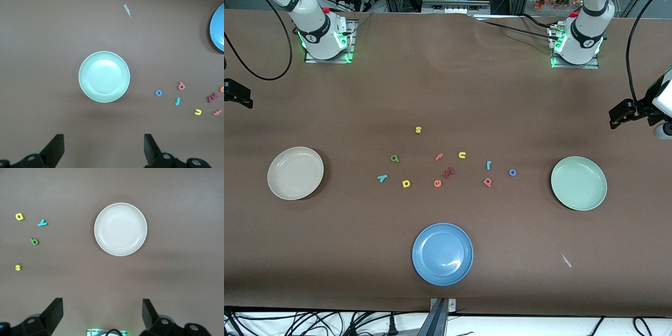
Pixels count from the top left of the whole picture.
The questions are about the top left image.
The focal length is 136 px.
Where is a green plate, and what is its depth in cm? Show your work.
Location: (104, 76)
Opposite edges: (78, 77), (130, 77)
Span in the image = 130 − 78 = 52 px
Actual span ≈ 19.9 cm
Distance from the camera = focal length × actual span / span in the image = 136 × 19.9 / 52 = 52.0 cm
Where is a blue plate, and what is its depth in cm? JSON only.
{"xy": [218, 28], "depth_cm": 51.9}
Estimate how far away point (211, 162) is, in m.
0.606
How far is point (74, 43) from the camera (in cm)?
52.6
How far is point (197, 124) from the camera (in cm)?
58.0
